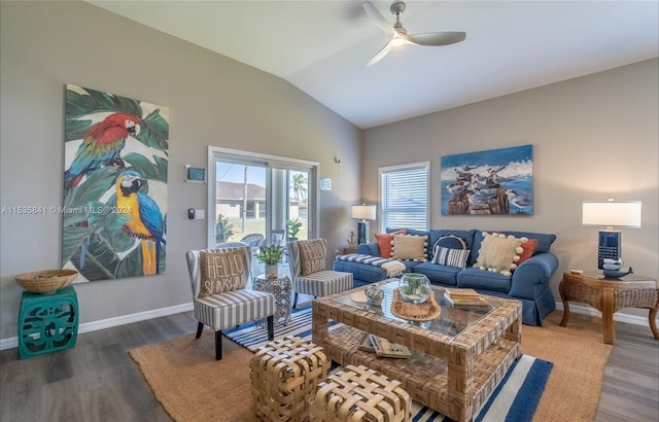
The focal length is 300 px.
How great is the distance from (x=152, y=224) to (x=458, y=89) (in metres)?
4.31

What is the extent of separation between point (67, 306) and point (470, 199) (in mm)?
4891

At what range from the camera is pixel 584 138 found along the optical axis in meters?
3.60

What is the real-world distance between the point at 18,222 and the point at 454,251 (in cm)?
474

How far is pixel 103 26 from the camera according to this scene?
3055 mm

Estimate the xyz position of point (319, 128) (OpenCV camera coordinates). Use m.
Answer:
(-0.17, -1.42, 5.12)

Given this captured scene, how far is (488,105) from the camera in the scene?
14.2ft

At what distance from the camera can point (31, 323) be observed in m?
2.46

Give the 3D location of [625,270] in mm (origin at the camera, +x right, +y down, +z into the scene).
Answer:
(2899, 580, 2918)

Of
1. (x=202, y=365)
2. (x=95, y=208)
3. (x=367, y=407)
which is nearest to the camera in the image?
(x=367, y=407)

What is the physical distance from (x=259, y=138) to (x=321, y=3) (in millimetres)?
1967

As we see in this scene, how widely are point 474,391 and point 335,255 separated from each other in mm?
3670

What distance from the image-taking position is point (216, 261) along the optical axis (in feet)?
9.29

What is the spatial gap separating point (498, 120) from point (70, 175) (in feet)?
17.0

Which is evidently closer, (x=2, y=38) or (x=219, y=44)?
(x=2, y=38)

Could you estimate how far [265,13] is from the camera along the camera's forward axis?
9.96 feet

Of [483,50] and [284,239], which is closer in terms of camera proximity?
[483,50]

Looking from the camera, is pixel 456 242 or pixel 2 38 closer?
pixel 2 38

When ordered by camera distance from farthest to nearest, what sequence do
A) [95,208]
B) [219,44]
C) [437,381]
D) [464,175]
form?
1. [464,175]
2. [219,44]
3. [95,208]
4. [437,381]

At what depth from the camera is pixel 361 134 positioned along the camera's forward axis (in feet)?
19.5

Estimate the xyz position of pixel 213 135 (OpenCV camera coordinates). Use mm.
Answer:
(-1499, -979, 3855)

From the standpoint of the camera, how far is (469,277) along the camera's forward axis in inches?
140

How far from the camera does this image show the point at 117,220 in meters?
3.16
